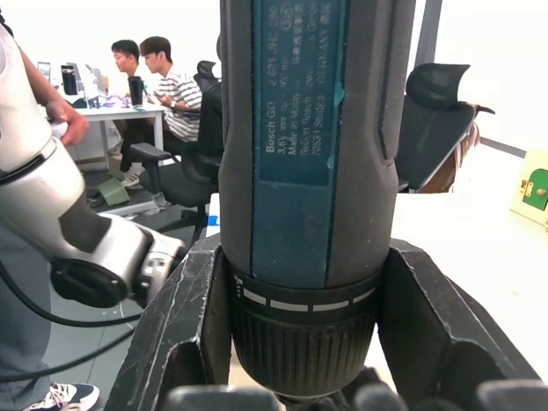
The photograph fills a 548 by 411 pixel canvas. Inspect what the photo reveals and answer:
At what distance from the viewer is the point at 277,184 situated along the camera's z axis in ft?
0.211

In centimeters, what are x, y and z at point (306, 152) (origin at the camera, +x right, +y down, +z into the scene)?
(0.6, -0.9, 6.2)

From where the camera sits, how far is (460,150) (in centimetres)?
112.7

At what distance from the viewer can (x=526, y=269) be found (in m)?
0.497

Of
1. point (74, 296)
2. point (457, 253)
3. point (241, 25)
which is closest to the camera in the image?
point (241, 25)

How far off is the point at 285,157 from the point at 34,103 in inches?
10.67

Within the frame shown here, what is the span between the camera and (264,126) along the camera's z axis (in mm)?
63

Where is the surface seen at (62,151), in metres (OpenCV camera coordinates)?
(-0.168, -0.043, 0.275)

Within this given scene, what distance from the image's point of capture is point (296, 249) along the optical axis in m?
0.067

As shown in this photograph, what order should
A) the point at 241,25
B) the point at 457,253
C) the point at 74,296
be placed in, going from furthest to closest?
the point at 457,253, the point at 74,296, the point at 241,25

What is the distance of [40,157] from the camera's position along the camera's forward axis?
255 millimetres

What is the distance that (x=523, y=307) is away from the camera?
0.416 meters

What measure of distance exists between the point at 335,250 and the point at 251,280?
0.019m

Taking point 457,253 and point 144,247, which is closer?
point 144,247

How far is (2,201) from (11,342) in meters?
0.795

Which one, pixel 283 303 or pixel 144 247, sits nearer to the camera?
pixel 283 303

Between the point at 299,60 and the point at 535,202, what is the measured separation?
2.526ft

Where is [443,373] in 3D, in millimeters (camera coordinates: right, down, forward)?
(30, 29, 60)

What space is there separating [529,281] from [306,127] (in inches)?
21.64

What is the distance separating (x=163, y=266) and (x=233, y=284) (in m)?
0.233

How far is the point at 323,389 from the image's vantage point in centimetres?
8.2

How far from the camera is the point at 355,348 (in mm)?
80
